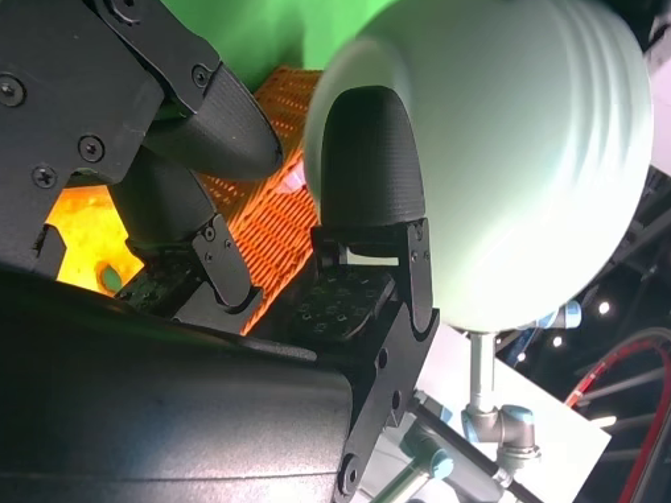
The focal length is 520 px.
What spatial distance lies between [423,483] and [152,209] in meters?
1.53

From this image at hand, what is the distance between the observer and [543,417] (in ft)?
6.37

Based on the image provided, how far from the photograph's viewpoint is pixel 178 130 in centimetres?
8.4

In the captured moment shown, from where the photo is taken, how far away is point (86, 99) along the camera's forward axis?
68 mm

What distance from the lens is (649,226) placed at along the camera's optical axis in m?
5.03

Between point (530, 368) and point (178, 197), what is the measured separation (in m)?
5.20

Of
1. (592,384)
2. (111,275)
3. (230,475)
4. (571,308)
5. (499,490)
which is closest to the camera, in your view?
(230,475)

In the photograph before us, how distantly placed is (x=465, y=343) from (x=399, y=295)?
209.6 centimetres

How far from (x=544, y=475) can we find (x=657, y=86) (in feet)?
5.96

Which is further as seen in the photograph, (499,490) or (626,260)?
(626,260)

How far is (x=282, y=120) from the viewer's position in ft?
1.35

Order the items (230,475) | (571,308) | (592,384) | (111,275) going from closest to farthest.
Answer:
(230,475)
(111,275)
(571,308)
(592,384)

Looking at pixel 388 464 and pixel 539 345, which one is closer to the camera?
pixel 388 464

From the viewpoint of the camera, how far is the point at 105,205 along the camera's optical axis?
0.934 ft

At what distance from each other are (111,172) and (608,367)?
17.516 feet

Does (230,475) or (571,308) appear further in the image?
(571,308)

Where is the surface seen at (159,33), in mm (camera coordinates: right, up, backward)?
(-25, 32, -75)

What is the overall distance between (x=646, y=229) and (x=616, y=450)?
7.450ft

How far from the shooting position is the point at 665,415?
3743mm

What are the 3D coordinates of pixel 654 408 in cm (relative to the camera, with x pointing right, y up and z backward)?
(280.9, -138.7, -433.7)

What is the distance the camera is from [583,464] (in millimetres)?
1884

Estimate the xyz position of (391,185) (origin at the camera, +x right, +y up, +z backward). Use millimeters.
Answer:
(12, 14, -106)

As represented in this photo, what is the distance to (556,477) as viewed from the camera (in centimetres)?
185.5
